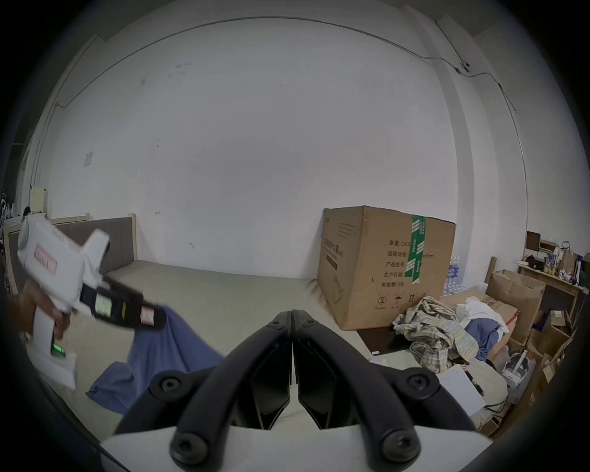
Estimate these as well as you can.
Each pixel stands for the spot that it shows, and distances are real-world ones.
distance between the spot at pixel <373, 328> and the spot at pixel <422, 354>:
10 inches.
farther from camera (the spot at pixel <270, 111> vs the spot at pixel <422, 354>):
The spot at pixel <270, 111>.
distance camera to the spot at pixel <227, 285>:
37 inches.
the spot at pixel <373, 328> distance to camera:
25 inches.
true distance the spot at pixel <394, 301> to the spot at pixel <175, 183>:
60 inches.
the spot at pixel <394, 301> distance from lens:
25 inches.
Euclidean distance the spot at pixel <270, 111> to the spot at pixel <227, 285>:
48 inches.
